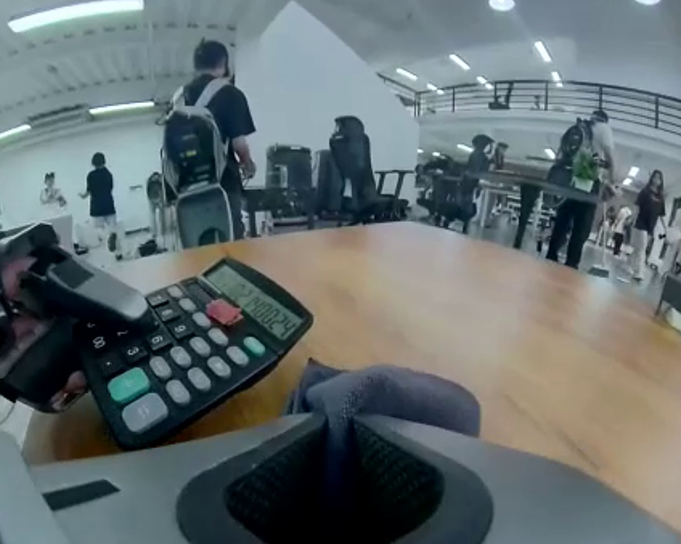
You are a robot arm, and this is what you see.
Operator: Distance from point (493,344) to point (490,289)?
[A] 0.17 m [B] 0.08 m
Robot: [A]
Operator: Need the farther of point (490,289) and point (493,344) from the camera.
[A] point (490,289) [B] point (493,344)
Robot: [A]
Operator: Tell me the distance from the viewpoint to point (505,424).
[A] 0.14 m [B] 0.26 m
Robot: [A]
